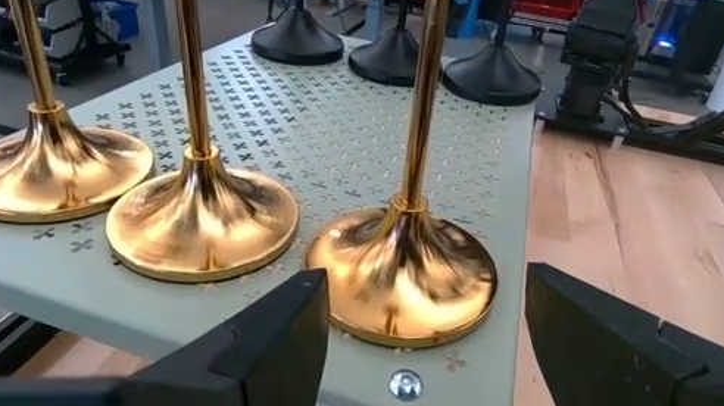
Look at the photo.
Identify whether the gold candle holder near column 49, row 175 is left or right of the gripper in the image.
Answer:
My answer: left.
Along the direction of approach, how far does the gold candle holder near column 49, row 175 lie ahead of the tips, in mm?
Answer:
About 67mm.
